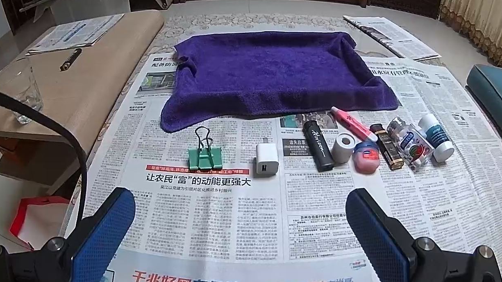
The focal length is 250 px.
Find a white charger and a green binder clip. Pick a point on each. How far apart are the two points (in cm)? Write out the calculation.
White charger: pixel (266, 160), depth ≈ 28.8 cm
Green binder clip: pixel (204, 156), depth ≈ 30.7 cm
Offset in the image plane ≈ 7.5 cm
Depth offset = 30.7 − 28.8 = 1.9 cm
Distance = √(offset in the image plane² + depth offset²) = √(7.5² + 1.9²) = 7.7 cm
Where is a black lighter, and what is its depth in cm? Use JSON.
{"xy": [318, 146], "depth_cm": 32.0}
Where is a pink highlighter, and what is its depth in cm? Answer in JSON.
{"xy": [354, 123], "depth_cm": 34.8}
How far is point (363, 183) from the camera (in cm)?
28.5
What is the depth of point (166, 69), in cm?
48.6
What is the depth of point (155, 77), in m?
0.465
